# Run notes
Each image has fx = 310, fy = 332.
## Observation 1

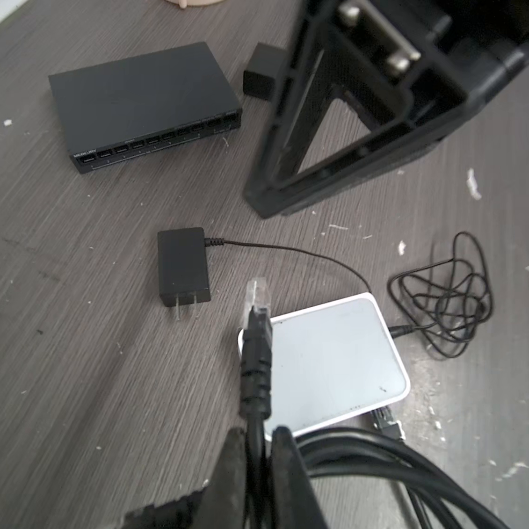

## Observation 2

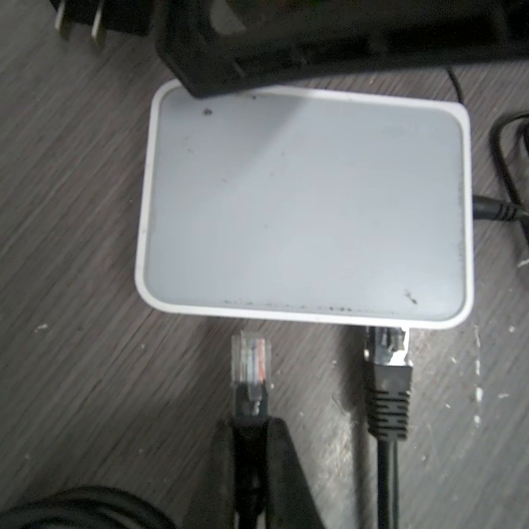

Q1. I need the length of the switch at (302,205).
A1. about 0.104 m

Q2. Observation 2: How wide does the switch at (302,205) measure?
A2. about 0.070 m

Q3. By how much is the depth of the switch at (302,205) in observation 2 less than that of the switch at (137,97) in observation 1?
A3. 0.199 m

